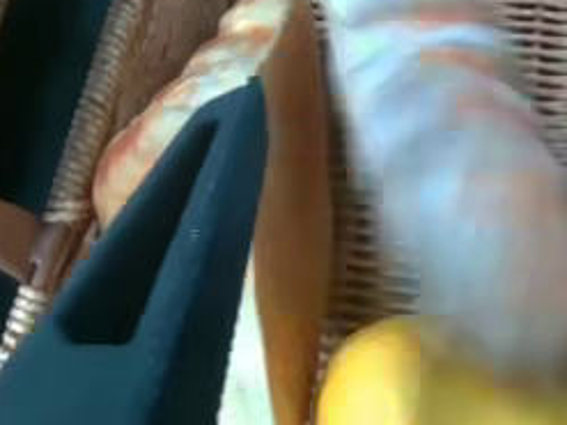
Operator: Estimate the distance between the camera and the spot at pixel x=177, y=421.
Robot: 8.9 cm
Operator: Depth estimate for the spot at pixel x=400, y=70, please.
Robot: 20.3 cm
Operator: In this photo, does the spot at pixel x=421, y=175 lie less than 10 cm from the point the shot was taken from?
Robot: no
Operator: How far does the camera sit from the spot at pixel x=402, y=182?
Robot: 20.2 cm
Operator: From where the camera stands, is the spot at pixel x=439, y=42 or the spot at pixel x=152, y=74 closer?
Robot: the spot at pixel x=439, y=42
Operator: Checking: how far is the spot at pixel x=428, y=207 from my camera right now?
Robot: 19.5 cm
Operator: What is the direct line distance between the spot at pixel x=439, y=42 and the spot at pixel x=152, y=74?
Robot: 8.8 cm
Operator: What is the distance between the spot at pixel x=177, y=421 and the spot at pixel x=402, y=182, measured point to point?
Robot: 12.5 cm
